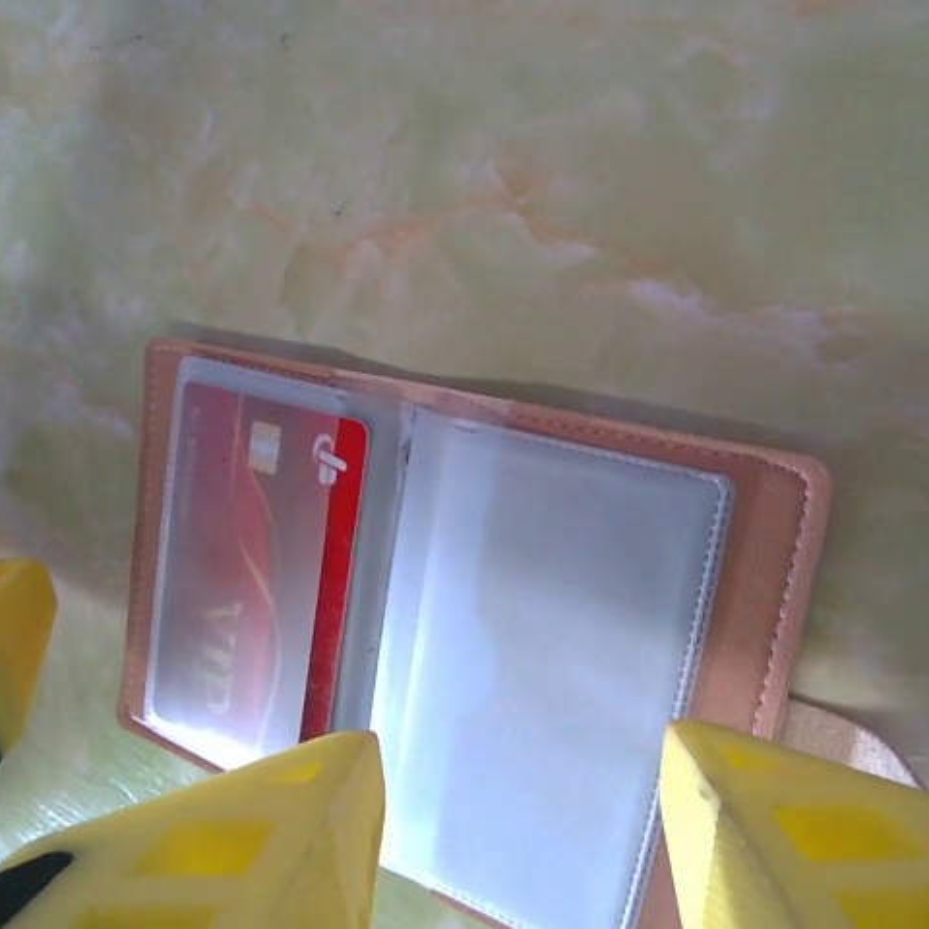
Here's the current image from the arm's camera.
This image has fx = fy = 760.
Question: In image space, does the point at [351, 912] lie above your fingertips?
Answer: No.

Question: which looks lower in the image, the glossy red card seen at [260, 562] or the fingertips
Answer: The fingertips are lower in the image.

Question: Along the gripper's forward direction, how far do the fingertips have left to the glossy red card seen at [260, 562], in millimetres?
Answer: 85 mm.

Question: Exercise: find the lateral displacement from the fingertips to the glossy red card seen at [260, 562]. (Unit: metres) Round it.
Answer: Maybe 0.06 m left.

